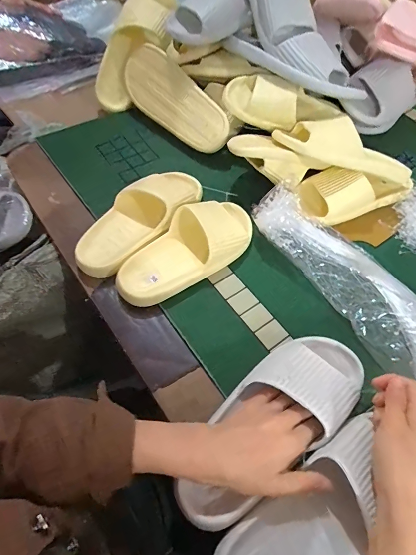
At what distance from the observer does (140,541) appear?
0.435 metres

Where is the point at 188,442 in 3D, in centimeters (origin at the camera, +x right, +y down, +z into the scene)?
(-1.8, 15.7, 32.9)

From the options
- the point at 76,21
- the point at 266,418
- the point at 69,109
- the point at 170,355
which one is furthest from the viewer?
the point at 76,21

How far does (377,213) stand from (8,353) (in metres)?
0.664

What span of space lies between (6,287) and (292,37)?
62.9 cm

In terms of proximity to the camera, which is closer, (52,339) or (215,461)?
(215,461)

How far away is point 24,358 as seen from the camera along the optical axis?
0.558 meters

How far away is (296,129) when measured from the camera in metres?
0.628

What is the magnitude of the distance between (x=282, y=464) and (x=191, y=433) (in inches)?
3.70

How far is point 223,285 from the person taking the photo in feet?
1.681

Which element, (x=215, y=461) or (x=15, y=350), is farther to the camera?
(x=15, y=350)

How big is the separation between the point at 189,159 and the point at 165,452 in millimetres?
538

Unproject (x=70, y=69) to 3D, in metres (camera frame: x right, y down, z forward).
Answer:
(-0.322, -0.487, 0.807)

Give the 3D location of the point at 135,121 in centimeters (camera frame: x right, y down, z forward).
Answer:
(-15.1, -32.8, 72.1)

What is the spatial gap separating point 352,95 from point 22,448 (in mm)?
680

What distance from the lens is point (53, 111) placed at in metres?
0.766

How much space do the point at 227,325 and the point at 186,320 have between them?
0.059 metres

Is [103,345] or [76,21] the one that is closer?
[103,345]

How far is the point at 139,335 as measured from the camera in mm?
460

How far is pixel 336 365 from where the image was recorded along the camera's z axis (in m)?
0.437

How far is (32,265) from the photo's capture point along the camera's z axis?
52.1 cm

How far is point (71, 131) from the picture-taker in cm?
70.3

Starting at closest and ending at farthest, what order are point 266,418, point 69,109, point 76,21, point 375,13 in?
point 266,418 < point 375,13 < point 69,109 < point 76,21
